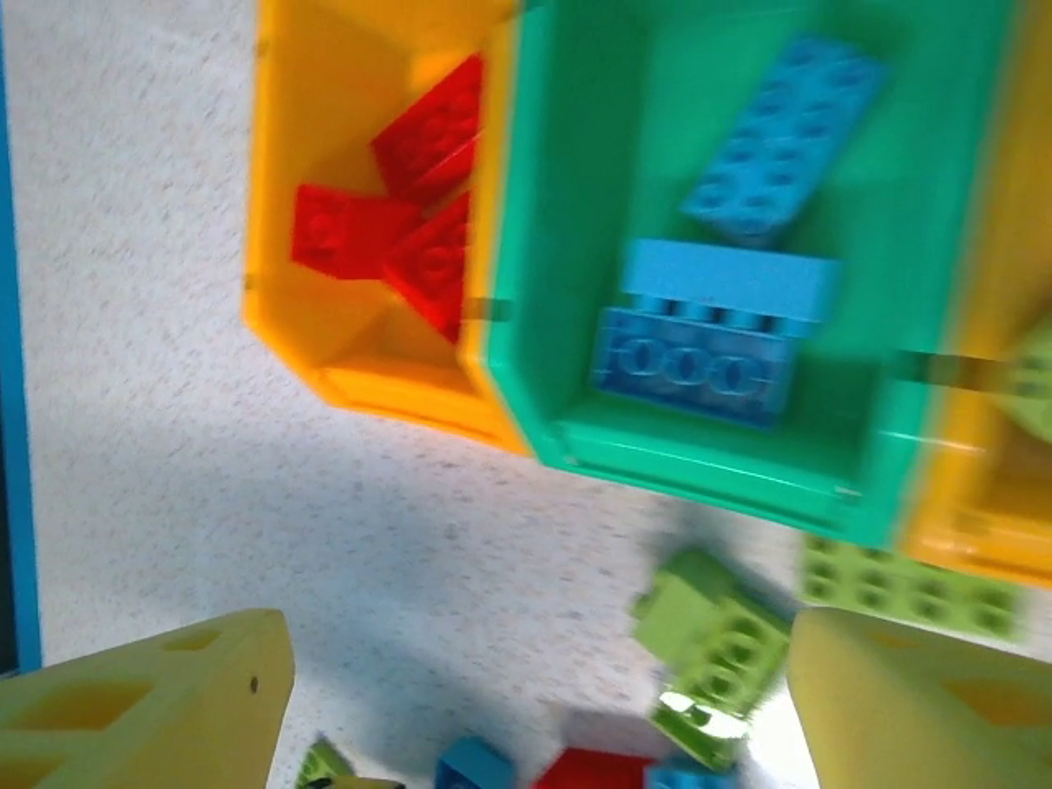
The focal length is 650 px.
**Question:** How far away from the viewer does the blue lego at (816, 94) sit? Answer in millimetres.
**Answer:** 196 mm

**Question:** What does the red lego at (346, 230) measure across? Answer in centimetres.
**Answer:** 4.0 cm

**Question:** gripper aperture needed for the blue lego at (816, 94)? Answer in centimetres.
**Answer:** 3.2 cm

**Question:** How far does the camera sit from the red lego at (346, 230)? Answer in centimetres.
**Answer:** 24.4 cm

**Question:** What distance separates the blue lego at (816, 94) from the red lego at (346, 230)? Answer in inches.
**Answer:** 6.6 in

